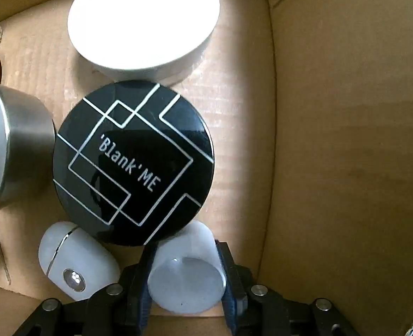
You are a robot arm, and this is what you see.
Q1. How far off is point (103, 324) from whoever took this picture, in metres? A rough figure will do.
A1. 0.05 metres.

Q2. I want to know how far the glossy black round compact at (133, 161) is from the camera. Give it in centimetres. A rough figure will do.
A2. 9 centimetres.

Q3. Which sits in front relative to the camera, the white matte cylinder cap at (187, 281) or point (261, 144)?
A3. The white matte cylinder cap at (187, 281).

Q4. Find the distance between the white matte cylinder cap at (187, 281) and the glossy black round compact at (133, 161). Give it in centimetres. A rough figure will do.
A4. 5 centimetres.

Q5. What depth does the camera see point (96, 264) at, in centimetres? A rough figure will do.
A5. 10 centimetres.

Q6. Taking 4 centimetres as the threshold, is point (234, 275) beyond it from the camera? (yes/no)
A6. Yes.

